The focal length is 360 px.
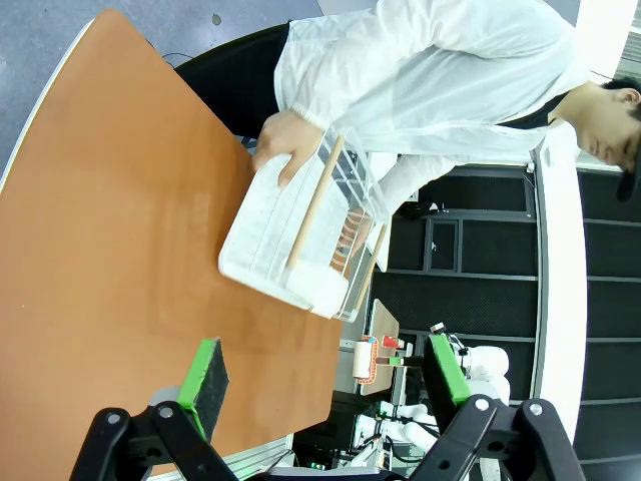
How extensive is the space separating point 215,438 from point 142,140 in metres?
0.514

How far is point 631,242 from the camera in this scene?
249.7 cm

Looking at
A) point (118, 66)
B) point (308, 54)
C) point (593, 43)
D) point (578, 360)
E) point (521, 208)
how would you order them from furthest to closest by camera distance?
point (521, 208) > point (578, 360) > point (593, 43) > point (308, 54) > point (118, 66)

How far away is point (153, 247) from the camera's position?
46.0 centimetres

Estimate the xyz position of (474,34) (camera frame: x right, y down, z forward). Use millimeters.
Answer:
(241, -331, 466)

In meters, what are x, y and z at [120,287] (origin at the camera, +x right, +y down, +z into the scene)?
(-0.248, 0.051, 0.403)

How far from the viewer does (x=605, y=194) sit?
2.717 m

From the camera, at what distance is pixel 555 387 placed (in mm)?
2392

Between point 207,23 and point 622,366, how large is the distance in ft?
12.830

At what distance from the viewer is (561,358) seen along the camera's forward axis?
2.456m

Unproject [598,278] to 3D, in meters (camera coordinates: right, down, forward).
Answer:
(2.466, 0.285, 2.545)

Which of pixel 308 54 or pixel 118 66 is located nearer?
pixel 118 66

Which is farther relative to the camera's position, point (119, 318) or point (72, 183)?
point (119, 318)

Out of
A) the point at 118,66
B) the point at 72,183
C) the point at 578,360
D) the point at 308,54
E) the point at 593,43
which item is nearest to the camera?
the point at 72,183

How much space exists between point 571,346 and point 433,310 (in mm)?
1300

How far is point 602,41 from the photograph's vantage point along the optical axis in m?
1.715

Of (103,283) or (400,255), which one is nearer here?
(103,283)

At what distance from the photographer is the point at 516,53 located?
1.564 ft

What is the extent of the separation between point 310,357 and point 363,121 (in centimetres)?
65.9

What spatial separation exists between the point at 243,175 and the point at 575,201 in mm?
3345

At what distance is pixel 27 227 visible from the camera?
279mm

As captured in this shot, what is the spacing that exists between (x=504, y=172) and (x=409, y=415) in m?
2.564

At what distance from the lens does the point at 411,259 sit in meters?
3.302
